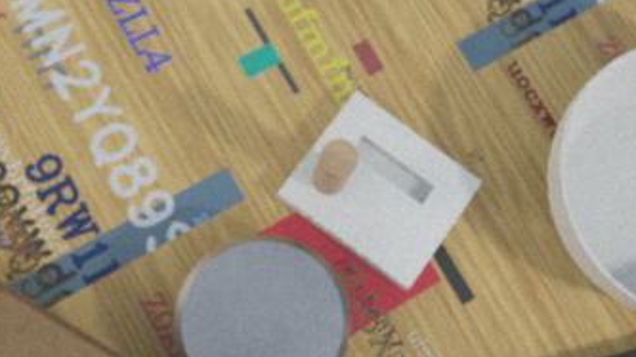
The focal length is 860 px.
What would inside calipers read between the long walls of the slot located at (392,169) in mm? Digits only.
12
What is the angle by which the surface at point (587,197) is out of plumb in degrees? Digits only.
90
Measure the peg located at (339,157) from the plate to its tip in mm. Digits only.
46
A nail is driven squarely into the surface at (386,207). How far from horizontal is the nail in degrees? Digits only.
90
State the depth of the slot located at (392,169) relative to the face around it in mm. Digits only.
8
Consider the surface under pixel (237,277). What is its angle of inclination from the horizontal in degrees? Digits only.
0
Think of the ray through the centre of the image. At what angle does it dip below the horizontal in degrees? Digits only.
77
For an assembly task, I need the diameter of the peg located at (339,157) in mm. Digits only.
18
